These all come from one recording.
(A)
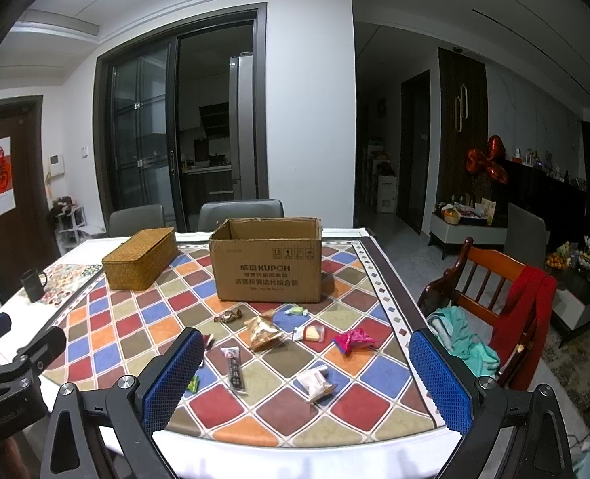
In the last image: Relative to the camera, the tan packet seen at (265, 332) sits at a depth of 0.401 m.
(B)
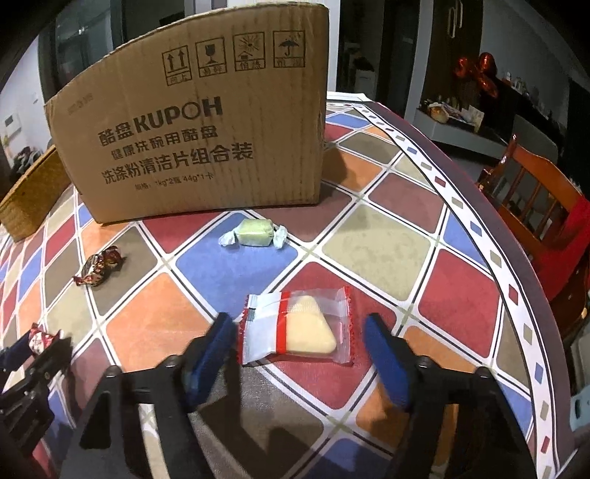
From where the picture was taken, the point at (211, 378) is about 0.074 m away.
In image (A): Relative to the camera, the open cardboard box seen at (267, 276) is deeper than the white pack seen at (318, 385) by 0.203 m.
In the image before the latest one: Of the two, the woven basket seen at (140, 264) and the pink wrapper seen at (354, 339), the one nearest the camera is the pink wrapper.
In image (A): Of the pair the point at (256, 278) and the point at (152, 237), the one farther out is the point at (152, 237).
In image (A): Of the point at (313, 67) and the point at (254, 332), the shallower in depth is the point at (254, 332).
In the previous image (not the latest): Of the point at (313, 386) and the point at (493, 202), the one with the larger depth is the point at (493, 202).
